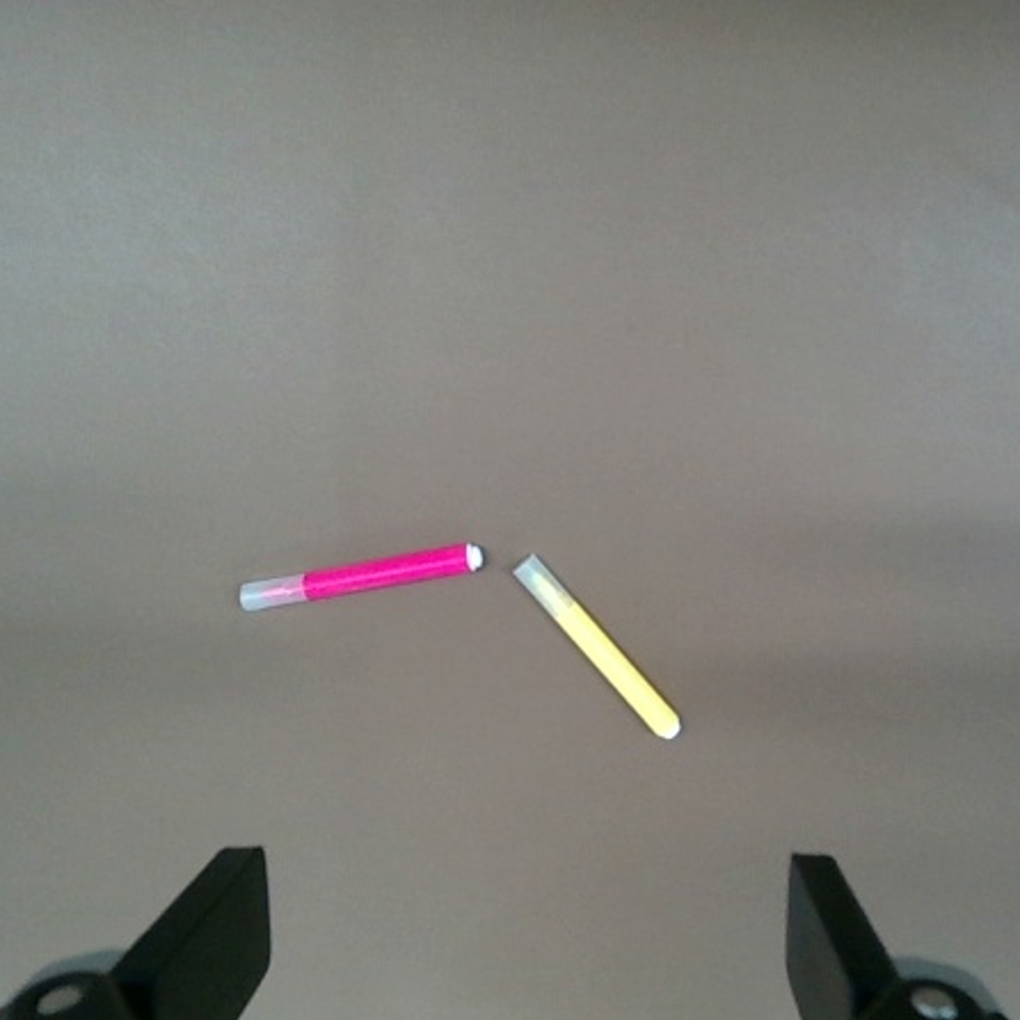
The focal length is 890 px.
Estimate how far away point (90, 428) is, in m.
0.47
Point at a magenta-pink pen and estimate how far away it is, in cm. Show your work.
Location: (444, 561)
Edge pixels: (240, 599), (483, 554)
Size in pixels = √((483 − 240)² + (599 − 554)²) = 247 px
True size ≈ 13.9 cm
Depth = focal length × true size / size in pixels = 890 × 13.9 / 247 = 50.1 cm
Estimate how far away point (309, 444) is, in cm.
47.6
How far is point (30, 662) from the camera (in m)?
0.50
